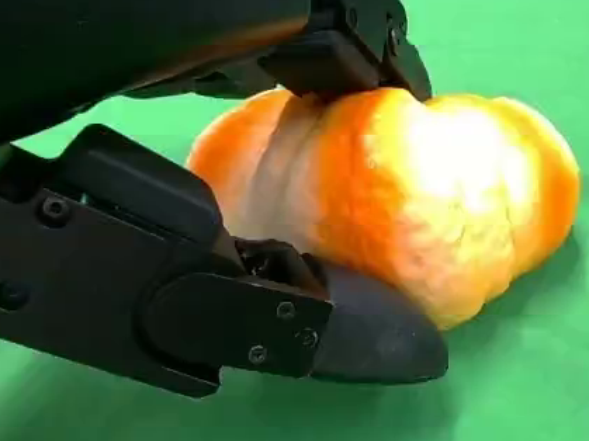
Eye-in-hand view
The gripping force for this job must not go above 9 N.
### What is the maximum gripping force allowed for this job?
The maximum gripping force allowed is 9 N.

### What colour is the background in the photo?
The background is green.

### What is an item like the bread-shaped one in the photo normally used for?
Bread is normally eaten as food.

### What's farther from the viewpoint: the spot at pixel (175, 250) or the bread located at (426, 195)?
The bread located at (426, 195)

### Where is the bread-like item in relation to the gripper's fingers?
The bread-like item is between the gripper's fingers.

